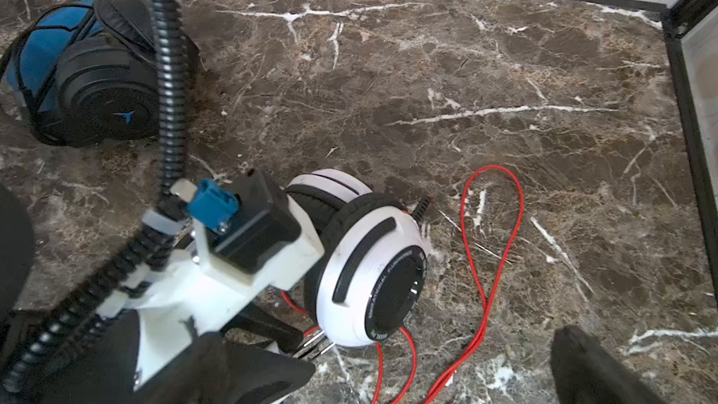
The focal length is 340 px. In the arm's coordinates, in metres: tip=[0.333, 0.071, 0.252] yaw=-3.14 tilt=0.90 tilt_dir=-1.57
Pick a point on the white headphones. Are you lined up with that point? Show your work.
White headphones: pixel (363, 285)
Spot straight below the gripper: (386, 329)
Gap right in the image: about -0.015 m
Gap up in the image: about 0.024 m
Image right, in the arm's axes = (cos(yaw), sin(yaw)) = (cos(-3.14), sin(-3.14)) = (-1.000, -0.002)
Image up, in the arm's axes = (-sin(yaw), cos(yaw)) = (0.002, -1.000)
Move = gap right * image right + gap up * image up = -0.015 * (-1.000, -0.002) + 0.024 * (0.002, -1.000) = (0.015, -0.024) m
New position = tip + move = (0.333, 0.071) + (0.015, -0.024) = (0.348, 0.047) m
Distance to move = sqrt(0.015^2 + (-0.024)^2) = 0.028 m
Lined up (within 0.02 m)? 0.028 >= 0.02, so no
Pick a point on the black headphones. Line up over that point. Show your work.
Black headphones: pixel (78, 65)
Spot straight below the gripper: (386, 329)
Gap right in the image: about -0.273 m
Gap up in the image: about 0.198 m
Image right, in the arm's axes = (cos(yaw), sin(yaw)) = (cos(-3.14), sin(-3.14)) = (-1.000, -0.002)
Image up, in the arm's axes = (-sin(yaw), cos(yaw)) = (0.002, -1.000)
Move = gap right * image right + gap up * image up = -0.273 * (-1.000, -0.002) + 0.198 * (0.002, -1.000) = (0.273, -0.197) m
New position = tip + move = (0.333, 0.071) + (0.273, -0.197) = (0.606, -0.126) m
Distance to move = sqrt(0.273^2 + (-0.197)^2) = 0.337 m
Already lined up (within 0.02 m)? 0.337 >= 0.02, so no
